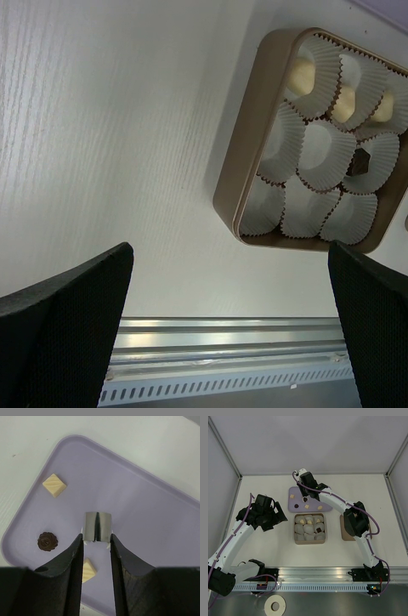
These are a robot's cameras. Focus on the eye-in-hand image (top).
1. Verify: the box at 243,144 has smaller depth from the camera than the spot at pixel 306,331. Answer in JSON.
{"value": true}
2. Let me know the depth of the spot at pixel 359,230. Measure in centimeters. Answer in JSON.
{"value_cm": 37.1}
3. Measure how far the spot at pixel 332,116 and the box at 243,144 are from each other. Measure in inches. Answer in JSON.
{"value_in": 3.7}
